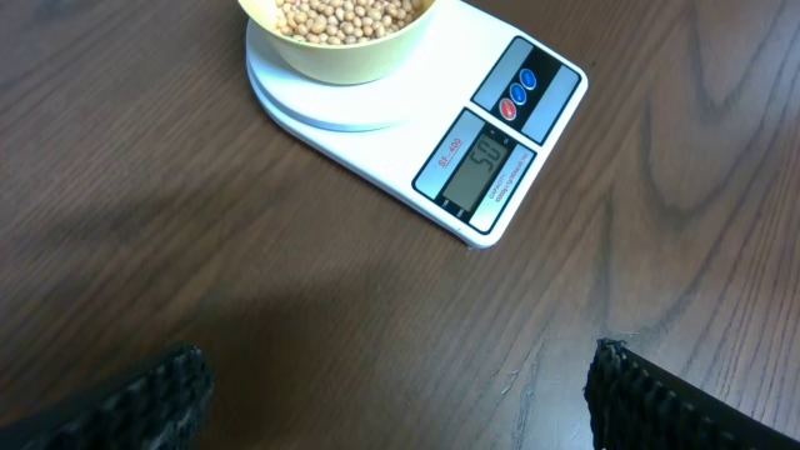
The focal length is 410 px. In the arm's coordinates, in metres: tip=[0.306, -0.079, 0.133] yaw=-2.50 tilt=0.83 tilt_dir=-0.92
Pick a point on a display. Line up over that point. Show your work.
Display: pixel (481, 164)
Going straight down, the gripper lands at: (401, 378)
Offset right in the image ~ 0.049 m
Offset up in the image ~ 0.123 m
Image right, in the arm's axes = (cos(yaw), sin(yaw)) = (cos(-2.50), sin(-2.50)) = (-0.801, -0.598)
Image up, in the arm's axes = (-sin(yaw), cos(yaw)) = (0.598, -0.801)
Move = offset right * image right + offset up * image up = 0.049 * (-0.801, -0.598) + 0.123 * (0.598, -0.801) = (0.034, -0.128) m
Target = tip + move = (0.306, -0.079) + (0.034, -0.128) = (0.340, -0.207) m
Length of the move = sqrt(0.034**2 + (-0.128)**2) = 0.132 m
Lined up to begin with (within 0.02 m)? 0.132 >= 0.02, so no
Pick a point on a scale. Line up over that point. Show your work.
Scale: pixel (445, 130)
Going straight down, the gripper lands at: (401, 378)
Offset right in the image ~ 0.026 m
Offset up in the image ~ 0.145 m
Image right, in the arm's axes = (cos(yaw), sin(yaw)) = (cos(-2.50), sin(-2.50)) = (-0.801, -0.598)
Image up, in the arm's axes = (-sin(yaw), cos(yaw)) = (0.598, -0.801)
Move = offset right * image right + offset up * image up = 0.026 * (-0.801, -0.598) + 0.145 * (0.598, -0.801) = (0.066, -0.132) m
Target = tip + move = (0.306, -0.079) + (0.066, -0.132) = (0.372, -0.211) m
Length of the move = sqrt(0.066**2 + (-0.132)**2) = 0.148 m
Lined up to begin with (within 0.02 m)? 0.148 >= 0.02, so no
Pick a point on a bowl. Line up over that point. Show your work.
Bowl: pixel (340, 64)
Going straight down, the gripper lands at: (401, 378)
Offset right in the image ~ -0.034 m
Offset up in the image ~ 0.155 m
Image right, in the arm's axes = (cos(yaw), sin(yaw)) = (cos(-2.50), sin(-2.50)) = (-0.801, -0.598)
Image up, in the arm's axes = (-sin(yaw), cos(yaw)) = (0.598, -0.801)
Move = offset right * image right + offset up * image up = -0.034 * (-0.801, -0.598) + 0.155 * (0.598, -0.801) = (0.120, -0.104) m
Target = tip + move = (0.306, -0.079) + (0.120, -0.104) = (0.426, -0.183) m
Length of the move = sqrt(0.120**2 + (-0.104)**2) = 0.159 m
Lined up to begin with (within 0.02 m)? 0.159 >= 0.02, so no
